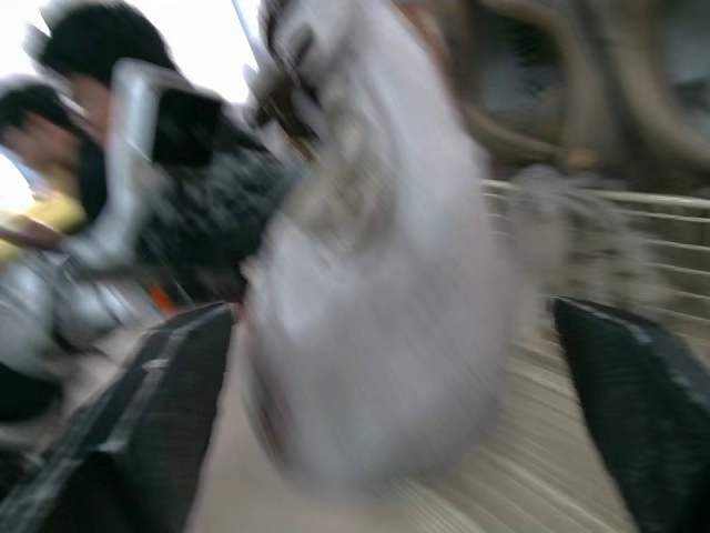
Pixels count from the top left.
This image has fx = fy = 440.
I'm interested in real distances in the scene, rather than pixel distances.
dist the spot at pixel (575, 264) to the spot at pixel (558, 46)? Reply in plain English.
The actual distance between the spot at pixel (575, 264) and the spot at pixel (558, 46) is close to 9.9 centimeters.
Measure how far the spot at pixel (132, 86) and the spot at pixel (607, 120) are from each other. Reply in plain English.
The actual distance between the spot at pixel (132, 86) and the spot at pixel (607, 120) is close to 21.4 centimeters.
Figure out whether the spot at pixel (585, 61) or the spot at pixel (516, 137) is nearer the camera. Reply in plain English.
In the comparison between the spot at pixel (516, 137) and the spot at pixel (585, 61), the closer to the camera is the spot at pixel (585, 61).
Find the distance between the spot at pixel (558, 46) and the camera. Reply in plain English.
The camera is separated from the spot at pixel (558, 46) by 18.1 centimeters.
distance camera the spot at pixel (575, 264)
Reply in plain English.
Seen from the camera, the spot at pixel (575, 264) lies at a depth of 21.1 centimeters.
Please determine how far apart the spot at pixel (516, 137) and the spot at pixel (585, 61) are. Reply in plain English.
The segment joining the spot at pixel (516, 137) and the spot at pixel (585, 61) has a length of 4.2 centimeters.
